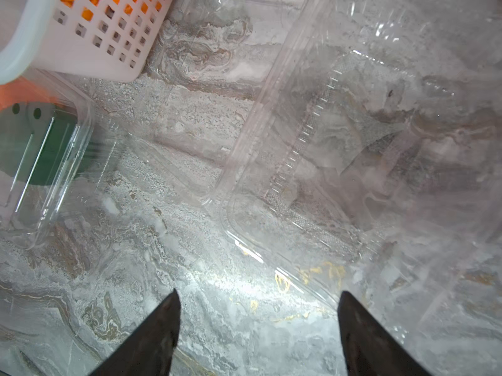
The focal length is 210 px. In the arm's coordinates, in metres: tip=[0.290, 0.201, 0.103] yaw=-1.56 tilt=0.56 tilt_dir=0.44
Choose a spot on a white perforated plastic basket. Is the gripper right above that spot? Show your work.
White perforated plastic basket: at (93, 38)
Where the gripper would land: (282, 251)
Gap right in the image ≈ -0.125 m
Gap up in the image ≈ 0.148 m
Image right, in the arm's axes = (cos(yaw), sin(yaw)) = (cos(-1.56), sin(-1.56)) = (0.011, -1.000)
Image up, in the arm's axes = (-sin(yaw), cos(yaw)) = (1.000, 0.011)
Move = gap right * image right + gap up * image up = -0.125 * (0.011, -1.000) + 0.148 * (1.000, 0.011) = (0.147, 0.127) m
Target = tip + move = (0.290, 0.201) + (0.147, 0.127) = (0.437, 0.328) m
Length of the move = sqrt(0.147^2 + 0.127^2) = 0.194 m
Lined up (within 0.02 m)? 0.194 >= 0.02, so no
